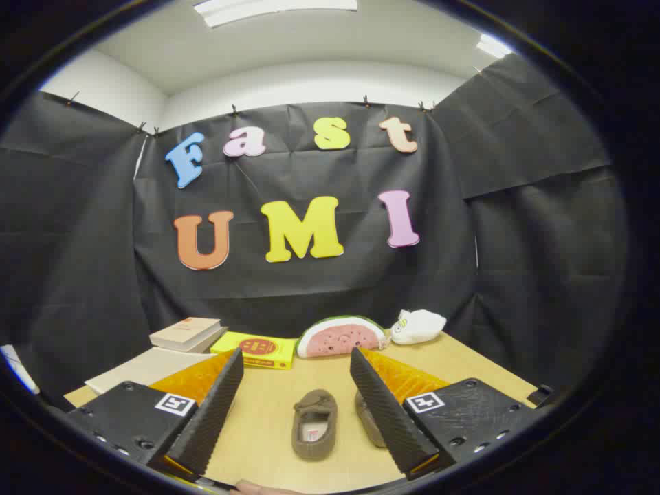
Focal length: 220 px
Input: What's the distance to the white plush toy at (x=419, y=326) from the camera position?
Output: ~63.9 centimetres.
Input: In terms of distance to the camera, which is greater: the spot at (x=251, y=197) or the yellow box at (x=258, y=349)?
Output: The spot at (x=251, y=197).
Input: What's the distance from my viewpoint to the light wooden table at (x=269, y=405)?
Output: ~37.1 centimetres.
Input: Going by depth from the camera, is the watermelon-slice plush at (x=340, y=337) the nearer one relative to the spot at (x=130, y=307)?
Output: Yes.
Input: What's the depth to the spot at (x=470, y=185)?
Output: ~94.9 centimetres.
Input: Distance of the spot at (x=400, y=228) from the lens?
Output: ~100.0 centimetres.
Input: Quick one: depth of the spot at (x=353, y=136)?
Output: ~108.2 centimetres.
